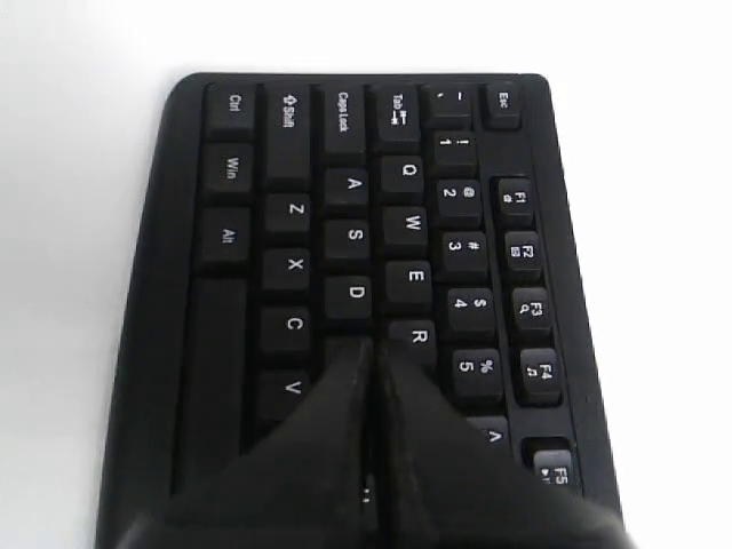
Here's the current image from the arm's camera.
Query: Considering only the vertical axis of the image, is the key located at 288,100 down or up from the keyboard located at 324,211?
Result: Up
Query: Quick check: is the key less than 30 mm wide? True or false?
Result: True
